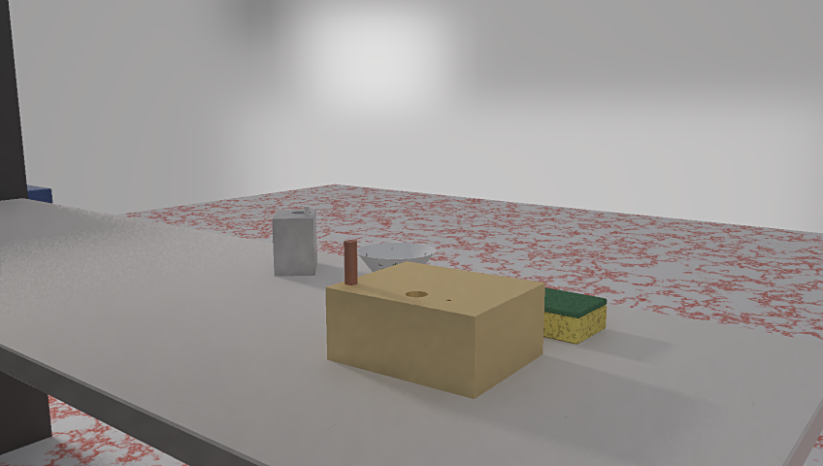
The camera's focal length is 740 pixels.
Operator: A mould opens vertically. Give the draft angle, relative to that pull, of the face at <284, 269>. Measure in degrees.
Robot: 0
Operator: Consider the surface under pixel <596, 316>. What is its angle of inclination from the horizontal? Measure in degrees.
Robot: 88
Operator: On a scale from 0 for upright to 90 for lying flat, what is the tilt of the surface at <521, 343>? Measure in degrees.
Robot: 0
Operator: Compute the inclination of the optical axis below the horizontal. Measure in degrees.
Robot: 11
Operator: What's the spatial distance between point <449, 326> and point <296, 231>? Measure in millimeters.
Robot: 440
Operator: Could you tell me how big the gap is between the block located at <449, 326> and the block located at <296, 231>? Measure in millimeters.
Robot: 253
